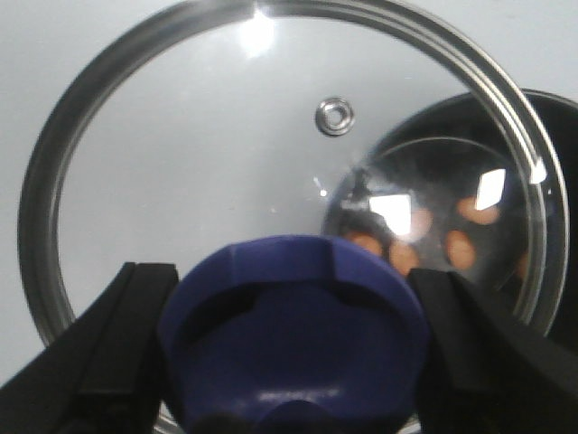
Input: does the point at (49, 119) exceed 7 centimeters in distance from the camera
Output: Yes
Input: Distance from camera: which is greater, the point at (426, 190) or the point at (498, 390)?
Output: point at (426, 190)
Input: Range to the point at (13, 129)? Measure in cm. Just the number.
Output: 30.0
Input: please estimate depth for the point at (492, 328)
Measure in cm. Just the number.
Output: 8.1
